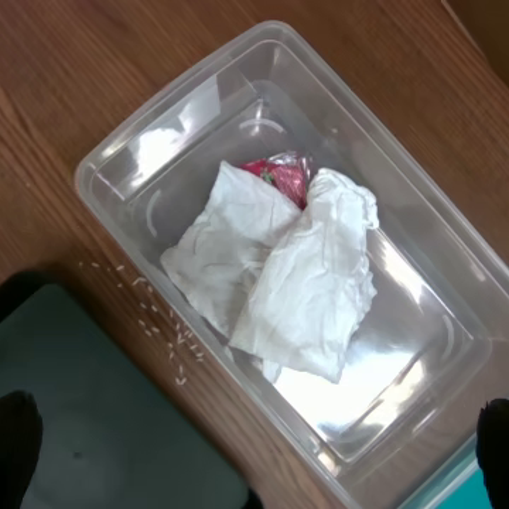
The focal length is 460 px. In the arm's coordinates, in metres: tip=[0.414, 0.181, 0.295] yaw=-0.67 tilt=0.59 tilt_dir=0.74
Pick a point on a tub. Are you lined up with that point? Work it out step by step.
Tub: pixel (167, 120)
Going straight down, the gripper lands at: (224, 342)
Offset right in the picture ≈ -0.043 m
Offset up in the picture ≈ 0.153 m
Picture right, in the arm's axes = (cos(yaw), sin(yaw)) = (cos(-0.67), sin(-0.67)) = (0.784, -0.621)
Picture up, in the arm's axes = (-sin(yaw), cos(yaw)) = (0.621, 0.784)
Move = offset right × picture right + offset up × picture up = -0.043 × (0.784, -0.621) + 0.153 × (0.621, 0.784) = (0.061, 0.147) m
Goal = tip + move = (0.414, 0.181) + (0.061, 0.147) = (0.475, 0.328) m
Length of the move = √(0.061² + 0.147²) = 0.159 m
Lined up (within 0.02 m)? 0.159 ≥ 0.02, so no
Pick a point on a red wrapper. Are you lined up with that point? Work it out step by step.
Red wrapper: pixel (282, 171)
Going straight down, the gripper lands at: (224, 342)
Offset right in the picture ≈ 0.047 m
Offset up in the picture ≈ 0.138 m
Picture right, in the arm's axes = (cos(yaw), sin(yaw)) = (cos(-0.67), sin(-0.67)) = (0.784, -0.621)
Picture up, in the arm's axes = (-sin(yaw), cos(yaw)) = (0.621, 0.784)
Move = offset right × picture right + offset up × picture up = 0.047 × (0.784, -0.621) + 0.138 × (0.621, 0.784) = (0.123, 0.079) m
Goal = tip + move = (0.414, 0.181) + (0.123, 0.079) = (0.537, 0.260) m
Length of the move = √(0.123² + 0.079²) = 0.146 m
Lined up (within 0.02 m)? 0.146 ≥ 0.02, so no
